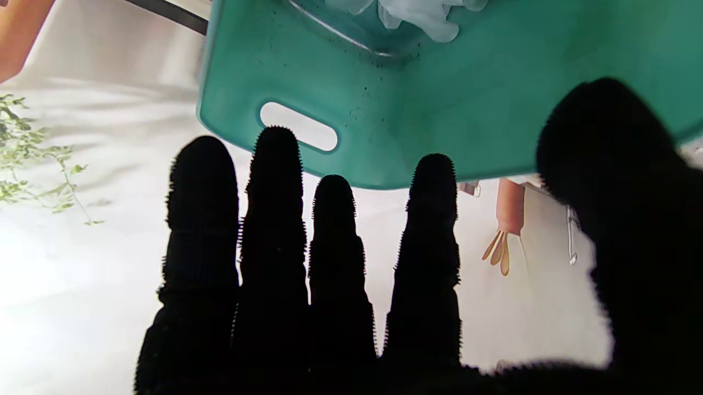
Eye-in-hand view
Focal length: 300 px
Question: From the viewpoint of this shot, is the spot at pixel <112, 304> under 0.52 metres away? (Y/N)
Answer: Y.

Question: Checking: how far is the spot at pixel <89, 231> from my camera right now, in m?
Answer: Roughly 0.319 metres from the viewpoint.

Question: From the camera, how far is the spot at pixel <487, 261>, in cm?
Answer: About 53.0 centimetres.

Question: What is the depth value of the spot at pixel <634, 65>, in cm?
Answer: Roughly 12.1 centimetres from the viewpoint.

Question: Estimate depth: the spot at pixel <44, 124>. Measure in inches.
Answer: Looks like 12.0 inches.

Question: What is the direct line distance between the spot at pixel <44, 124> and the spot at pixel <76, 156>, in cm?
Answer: Roughly 4.2 centimetres in a straight line.

